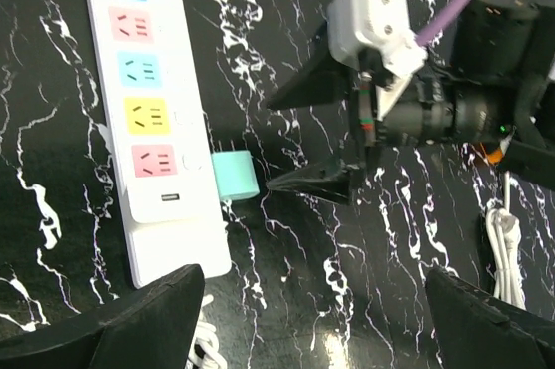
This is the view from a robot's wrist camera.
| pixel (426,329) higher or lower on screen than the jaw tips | lower |
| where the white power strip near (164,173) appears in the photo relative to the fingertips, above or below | above |
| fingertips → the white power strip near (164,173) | 231 millimeters |
